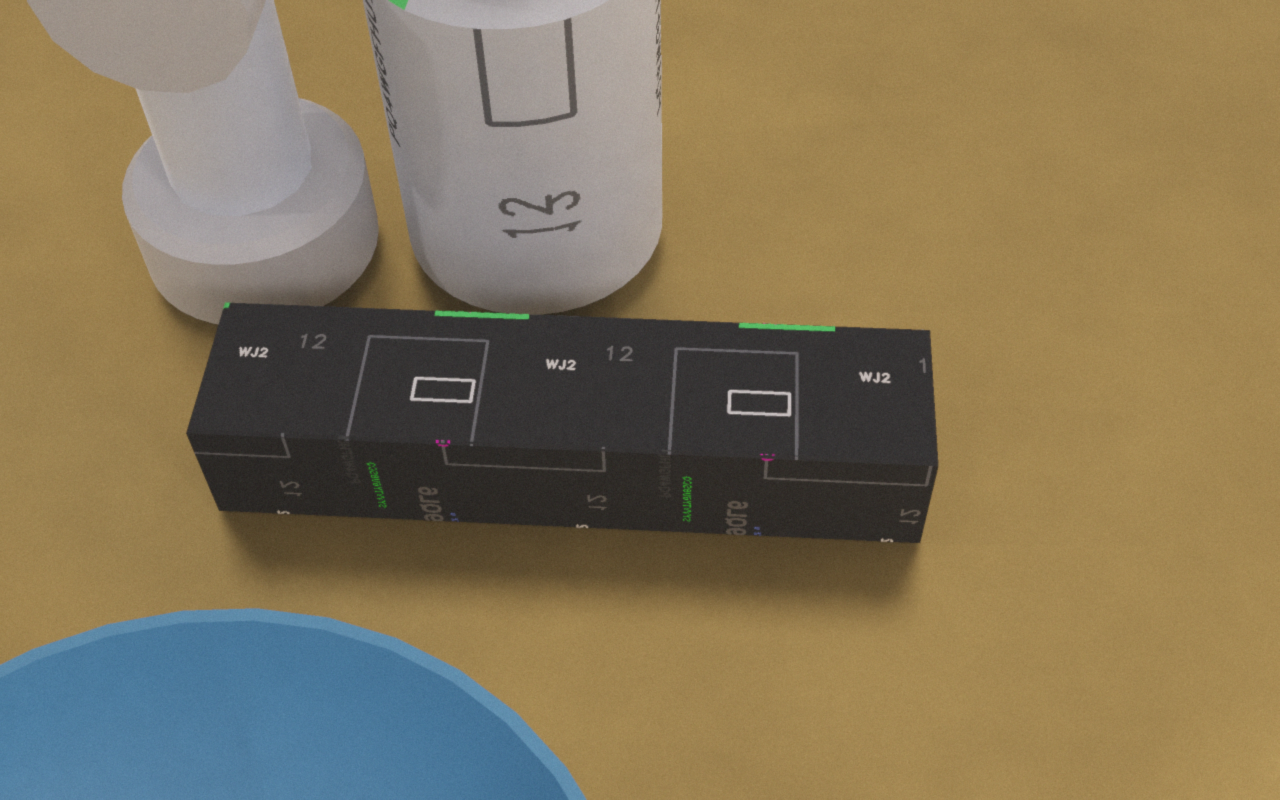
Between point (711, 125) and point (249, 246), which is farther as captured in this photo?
point (711, 125)

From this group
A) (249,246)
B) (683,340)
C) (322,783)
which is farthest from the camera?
(249,246)

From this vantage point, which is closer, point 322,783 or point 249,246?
point 322,783

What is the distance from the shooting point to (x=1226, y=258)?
18.50 inches

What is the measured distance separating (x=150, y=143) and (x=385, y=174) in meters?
0.075

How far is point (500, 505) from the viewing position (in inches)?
16.08

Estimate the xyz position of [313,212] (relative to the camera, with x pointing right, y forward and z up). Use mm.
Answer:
(-92, 439, 53)

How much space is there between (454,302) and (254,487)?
0.089 metres

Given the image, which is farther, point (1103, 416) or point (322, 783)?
point (1103, 416)

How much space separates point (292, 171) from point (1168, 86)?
288 millimetres

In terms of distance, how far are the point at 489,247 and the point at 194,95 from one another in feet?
0.287

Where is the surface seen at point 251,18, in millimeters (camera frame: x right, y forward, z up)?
(-94, 375, 92)

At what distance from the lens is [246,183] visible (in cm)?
43.1

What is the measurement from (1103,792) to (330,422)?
209 mm

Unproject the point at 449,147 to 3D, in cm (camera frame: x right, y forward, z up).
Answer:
(-5.0, 40.5, 6.6)

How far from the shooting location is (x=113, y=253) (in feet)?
1.571

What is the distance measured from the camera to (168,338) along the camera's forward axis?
458 mm

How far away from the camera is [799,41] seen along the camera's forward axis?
1.751ft

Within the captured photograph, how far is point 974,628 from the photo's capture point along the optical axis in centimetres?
39.5

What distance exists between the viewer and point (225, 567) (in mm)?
410

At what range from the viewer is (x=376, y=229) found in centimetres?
47.4

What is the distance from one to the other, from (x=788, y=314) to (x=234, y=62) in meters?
0.173

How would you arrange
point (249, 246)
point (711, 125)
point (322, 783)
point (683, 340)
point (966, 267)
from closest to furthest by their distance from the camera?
point (322, 783) < point (683, 340) < point (249, 246) < point (966, 267) < point (711, 125)
